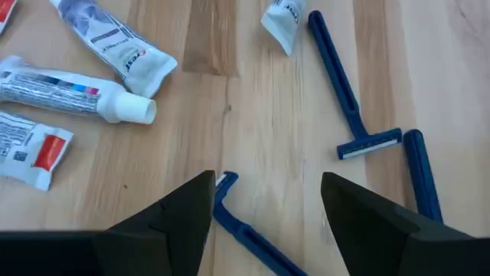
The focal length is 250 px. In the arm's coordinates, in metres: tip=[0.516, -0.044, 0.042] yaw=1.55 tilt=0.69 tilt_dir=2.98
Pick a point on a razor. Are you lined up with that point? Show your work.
Razor: pixel (245, 225)
Where the gripper would land, going straight down: (252, 193)
Gap right in the image: about -0.006 m
Gap up in the image: about -0.019 m
Image right, in the arm's axes = (cos(yaw), sin(yaw)) = (cos(1.55), sin(1.55)) = (0.021, 1.000)
Image up, in the arm's axes = (-sin(yaw), cos(yaw)) = (-1.000, 0.021)
Move = gap right * image right + gap up * image up = -0.006 * (0.021, 1.000) + (-0.019) * (-1.000, 0.021) = (0.019, -0.006) m
Target = tip + move = (0.516, -0.044) + (0.019, -0.006) = (0.535, -0.050) m
Length of the move = sqrt(0.019^2 + (-0.006)^2) = 0.01992 m
Lined up (within 0.02 m)? 0.01992 < 0.02, so yes
